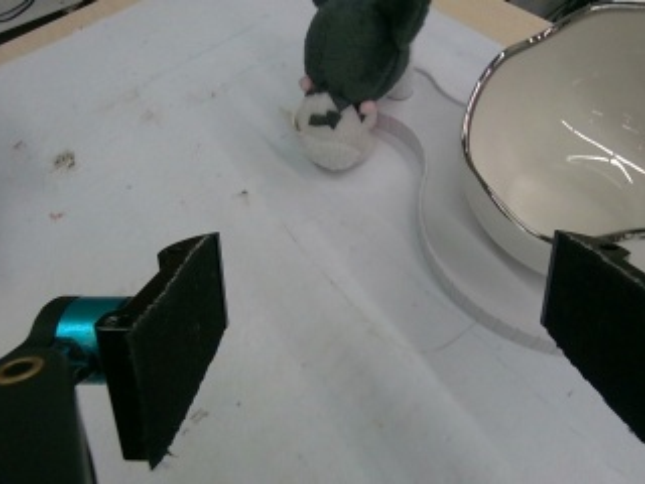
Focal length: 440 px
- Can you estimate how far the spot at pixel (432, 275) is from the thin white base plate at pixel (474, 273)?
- around 2.5cm
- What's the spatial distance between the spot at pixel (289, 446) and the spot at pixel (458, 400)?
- around 8.6cm
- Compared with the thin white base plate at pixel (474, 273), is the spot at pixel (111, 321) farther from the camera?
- nope
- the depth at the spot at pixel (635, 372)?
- around 7.5cm
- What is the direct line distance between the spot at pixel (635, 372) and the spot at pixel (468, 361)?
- around 15.5cm
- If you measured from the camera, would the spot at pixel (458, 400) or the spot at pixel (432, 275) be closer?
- the spot at pixel (458, 400)
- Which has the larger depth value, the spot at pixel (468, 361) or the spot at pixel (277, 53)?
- the spot at pixel (277, 53)
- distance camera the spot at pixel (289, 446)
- around 21.2cm
